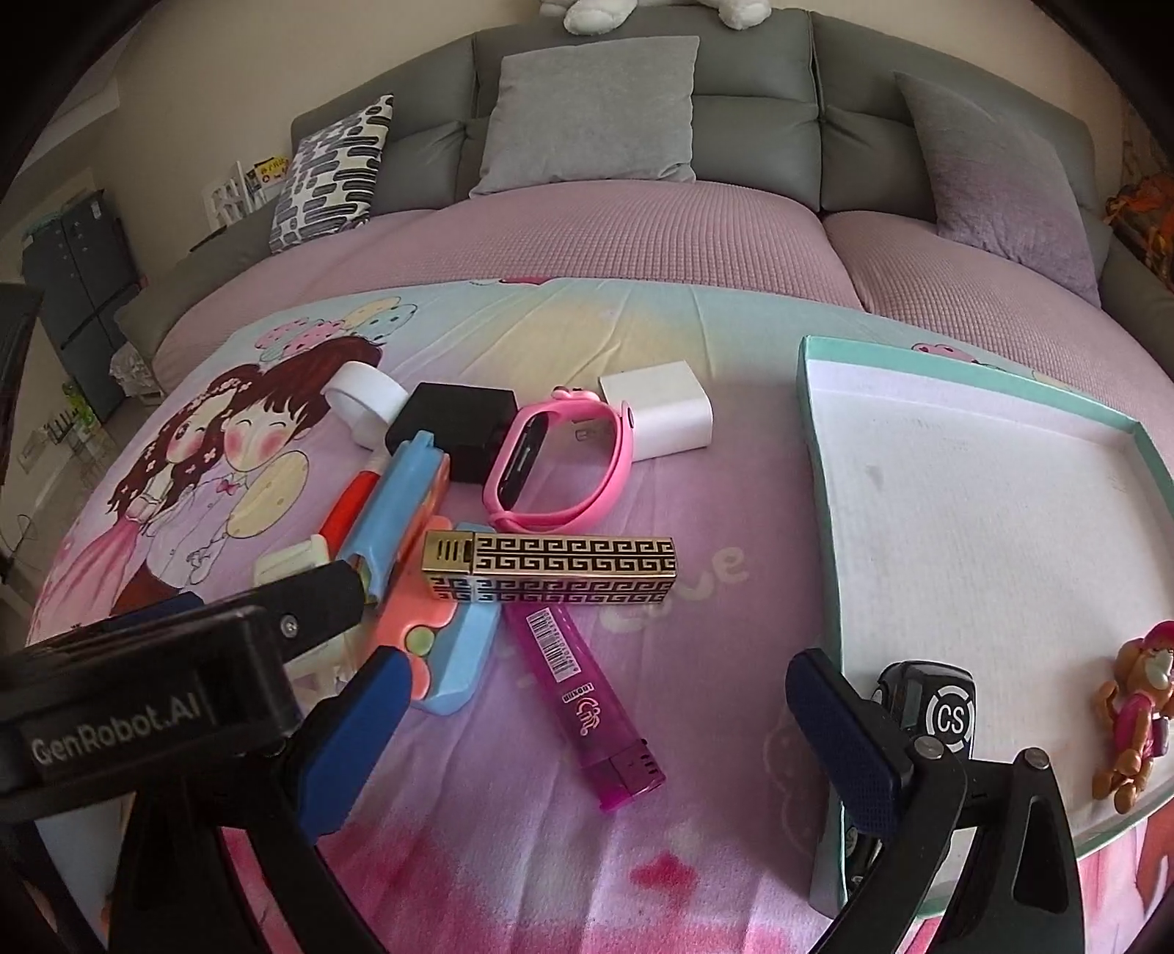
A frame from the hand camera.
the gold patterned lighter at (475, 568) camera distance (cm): 13.0
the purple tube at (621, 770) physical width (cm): 1.8
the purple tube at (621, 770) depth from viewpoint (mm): 111
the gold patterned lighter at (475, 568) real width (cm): 2.1
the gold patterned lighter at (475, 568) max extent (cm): 7.8
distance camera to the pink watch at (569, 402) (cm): 17.1
